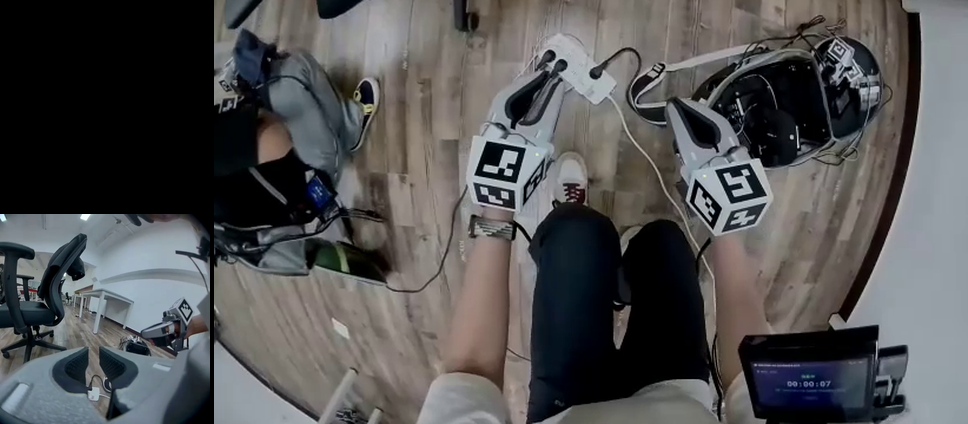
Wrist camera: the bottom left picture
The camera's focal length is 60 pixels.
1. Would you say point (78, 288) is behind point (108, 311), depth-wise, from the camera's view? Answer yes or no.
Yes.
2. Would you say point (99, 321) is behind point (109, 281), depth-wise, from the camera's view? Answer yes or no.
No.
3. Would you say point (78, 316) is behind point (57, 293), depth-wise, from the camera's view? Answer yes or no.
Yes.
